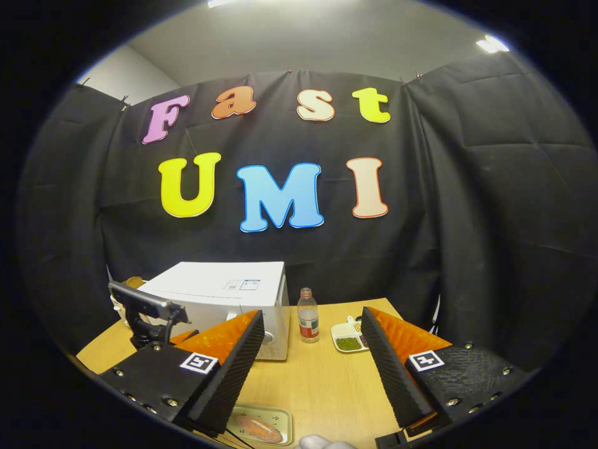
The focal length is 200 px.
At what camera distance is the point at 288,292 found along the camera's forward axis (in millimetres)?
948

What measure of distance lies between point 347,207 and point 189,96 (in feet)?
3.91

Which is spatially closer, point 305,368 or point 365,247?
point 305,368

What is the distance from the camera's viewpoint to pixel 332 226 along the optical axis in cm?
96.4

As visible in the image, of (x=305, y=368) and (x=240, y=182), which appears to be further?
(x=240, y=182)

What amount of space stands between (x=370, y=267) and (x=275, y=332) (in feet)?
2.16

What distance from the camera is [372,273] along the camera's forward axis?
3.134ft

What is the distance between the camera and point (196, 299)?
0.43 metres

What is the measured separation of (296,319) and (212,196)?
2.404 feet

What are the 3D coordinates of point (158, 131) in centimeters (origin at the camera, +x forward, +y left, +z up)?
(77.2, 76.6, 56.6)

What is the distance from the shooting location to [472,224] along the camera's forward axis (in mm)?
691

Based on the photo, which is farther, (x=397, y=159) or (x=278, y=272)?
(x=397, y=159)

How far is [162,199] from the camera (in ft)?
2.57

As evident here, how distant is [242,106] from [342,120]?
0.58 metres

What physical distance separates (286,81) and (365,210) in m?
1.04

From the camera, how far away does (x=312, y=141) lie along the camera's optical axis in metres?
0.98

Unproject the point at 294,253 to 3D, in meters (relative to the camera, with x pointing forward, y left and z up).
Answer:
(0.962, 0.023, -0.159)

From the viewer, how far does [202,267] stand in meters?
0.68

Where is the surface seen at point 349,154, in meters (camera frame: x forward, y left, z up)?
(0.970, -0.260, 0.418)

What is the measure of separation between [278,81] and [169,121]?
0.71 m

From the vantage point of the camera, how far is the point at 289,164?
0.97 metres
